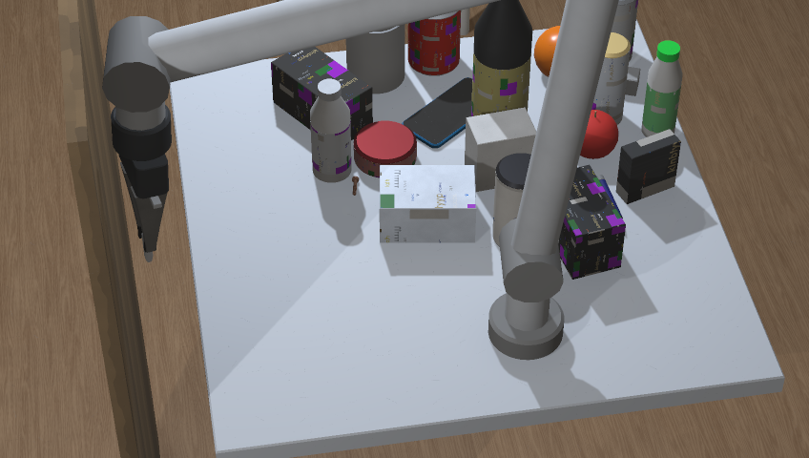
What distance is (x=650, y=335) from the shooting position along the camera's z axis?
2.300m

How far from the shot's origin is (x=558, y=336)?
2.265 meters

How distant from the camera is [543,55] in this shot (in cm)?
260.0

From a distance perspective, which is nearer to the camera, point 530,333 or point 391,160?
point 530,333

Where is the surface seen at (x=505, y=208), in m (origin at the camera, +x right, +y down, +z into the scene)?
(0.127, -0.026, 2.347)

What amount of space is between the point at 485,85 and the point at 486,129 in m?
0.061

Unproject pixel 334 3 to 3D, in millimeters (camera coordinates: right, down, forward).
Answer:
(-72, -232, 1911)

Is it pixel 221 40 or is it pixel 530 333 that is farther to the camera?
pixel 530 333

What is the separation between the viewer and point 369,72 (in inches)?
102.06

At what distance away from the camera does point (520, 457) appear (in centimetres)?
322.5

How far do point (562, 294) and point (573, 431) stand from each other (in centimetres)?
96.2

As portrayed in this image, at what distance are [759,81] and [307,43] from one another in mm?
2178

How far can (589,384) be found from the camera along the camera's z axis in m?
2.244

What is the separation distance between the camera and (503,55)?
240.8cm

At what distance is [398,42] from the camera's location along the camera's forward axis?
8.439 ft

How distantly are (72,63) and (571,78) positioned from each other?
523mm
